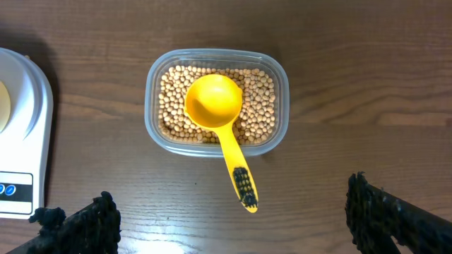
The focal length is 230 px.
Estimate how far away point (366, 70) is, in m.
0.347
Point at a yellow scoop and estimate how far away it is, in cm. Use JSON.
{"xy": [212, 109], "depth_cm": 26.9}
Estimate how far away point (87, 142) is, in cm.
32.1
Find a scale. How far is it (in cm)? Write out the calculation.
Location: (25, 131)
Edge pixels: (26, 58), (26, 218)
Size in the image = 218 − 58 = 160 px
Actual size ≈ 21.2 cm
Depth = focal length × actual size / size in the image = 230 × 21.2 / 160 = 30.5 cm
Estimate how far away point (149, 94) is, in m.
0.255
